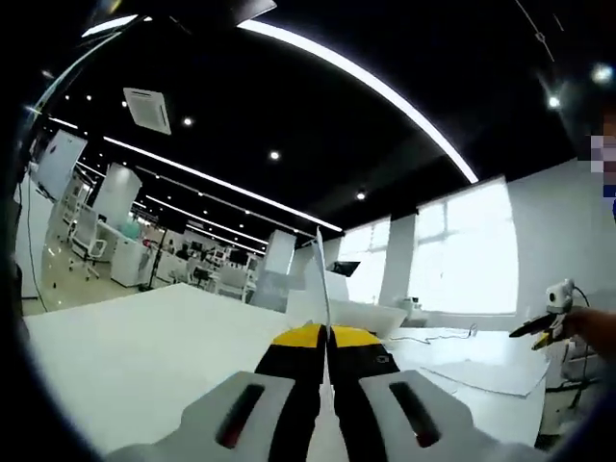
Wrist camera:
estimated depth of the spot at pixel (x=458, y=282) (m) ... 2.18
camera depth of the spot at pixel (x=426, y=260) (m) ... 2.81
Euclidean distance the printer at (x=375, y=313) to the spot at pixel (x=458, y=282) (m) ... 2.25
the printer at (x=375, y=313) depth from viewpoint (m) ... 0.66
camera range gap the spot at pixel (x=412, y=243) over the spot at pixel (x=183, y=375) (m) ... 3.02
